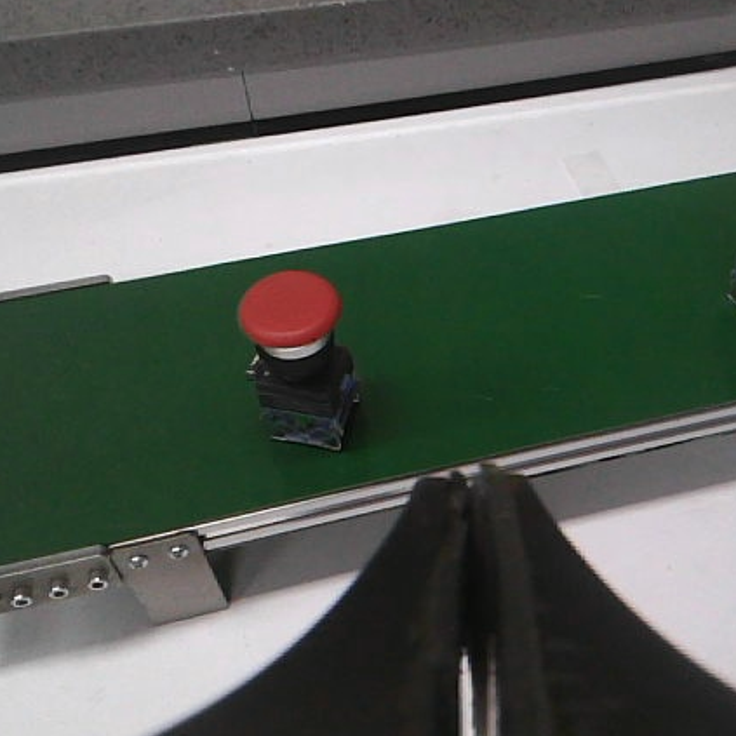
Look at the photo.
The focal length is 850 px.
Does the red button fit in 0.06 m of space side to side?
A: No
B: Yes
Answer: B
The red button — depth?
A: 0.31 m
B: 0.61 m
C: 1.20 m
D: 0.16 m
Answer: A
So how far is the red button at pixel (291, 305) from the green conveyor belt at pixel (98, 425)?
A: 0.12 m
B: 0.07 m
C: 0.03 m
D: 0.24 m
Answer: A
